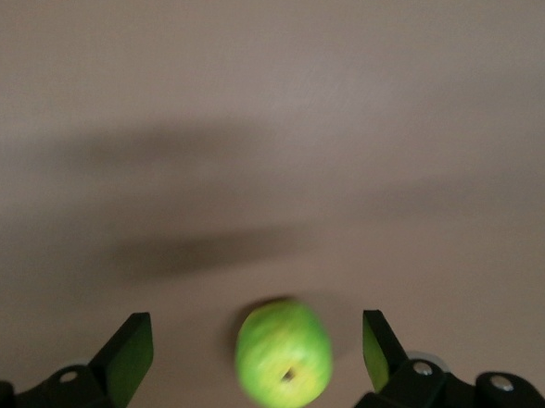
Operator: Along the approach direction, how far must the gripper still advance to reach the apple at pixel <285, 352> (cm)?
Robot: about 9 cm
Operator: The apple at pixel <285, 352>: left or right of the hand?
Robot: right
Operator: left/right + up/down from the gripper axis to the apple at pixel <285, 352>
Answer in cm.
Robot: 1 cm to the right, then 7 cm down
